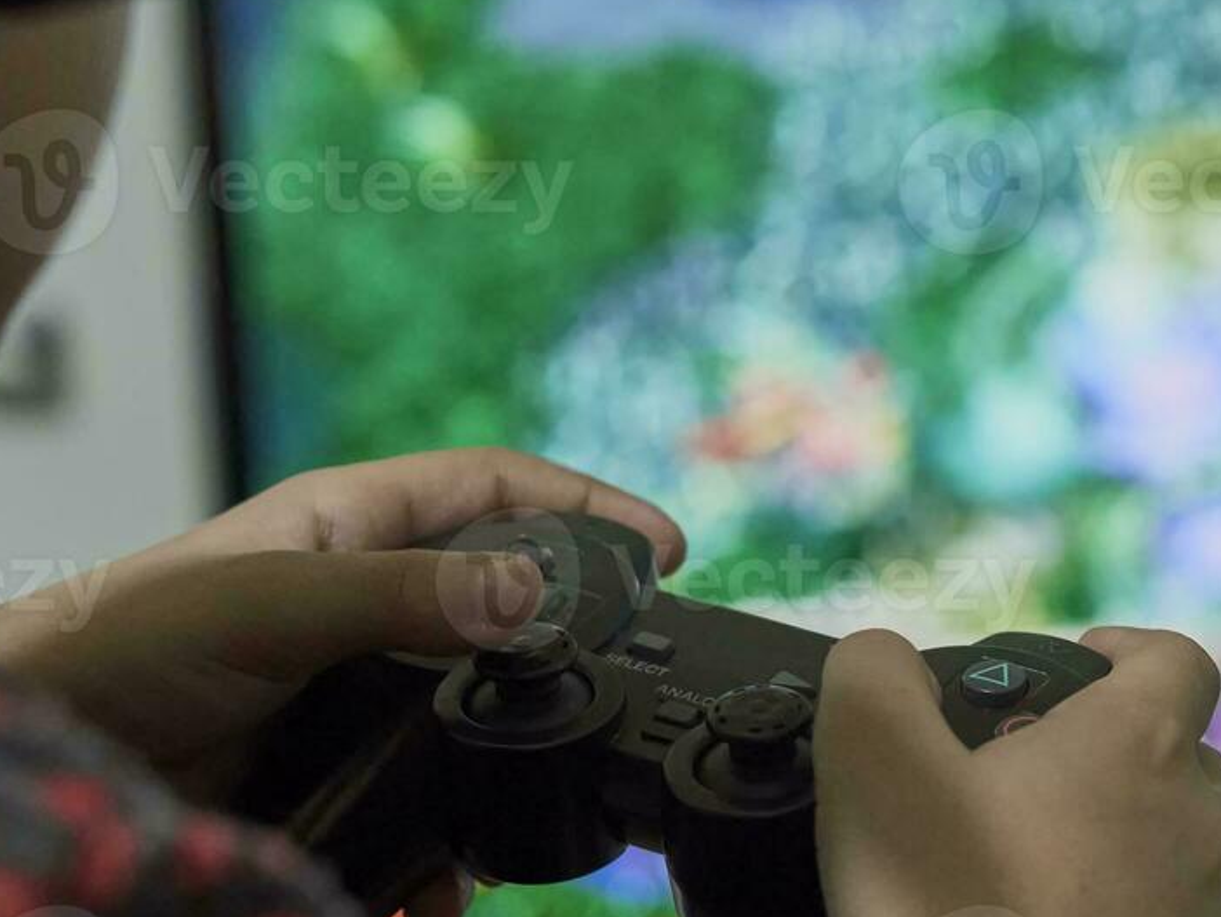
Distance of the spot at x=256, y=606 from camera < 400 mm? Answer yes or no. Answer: no
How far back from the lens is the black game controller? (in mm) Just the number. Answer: 648
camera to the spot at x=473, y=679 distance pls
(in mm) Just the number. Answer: 651
